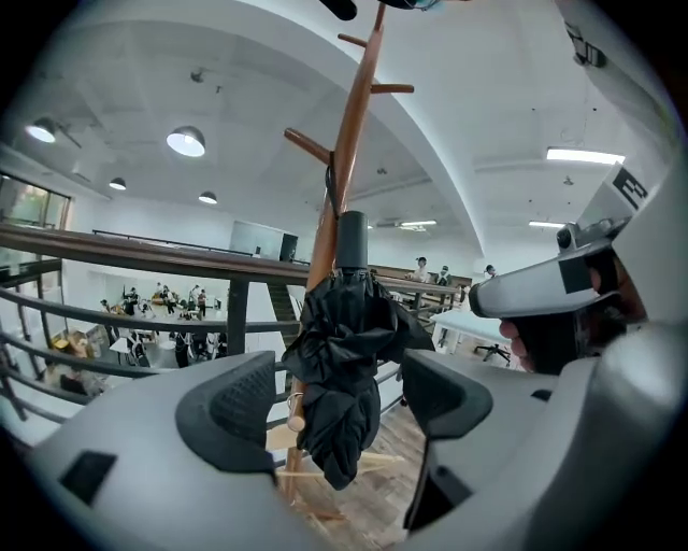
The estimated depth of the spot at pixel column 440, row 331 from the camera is 4.0 ft.
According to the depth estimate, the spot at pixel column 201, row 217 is 13.1 ft from the camera.
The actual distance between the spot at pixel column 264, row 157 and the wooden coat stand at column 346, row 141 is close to 15.1 ft.
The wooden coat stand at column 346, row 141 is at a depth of 0.6 ft.
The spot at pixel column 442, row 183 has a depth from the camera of 5.1 ft.
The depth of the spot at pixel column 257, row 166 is 11.9 ft.
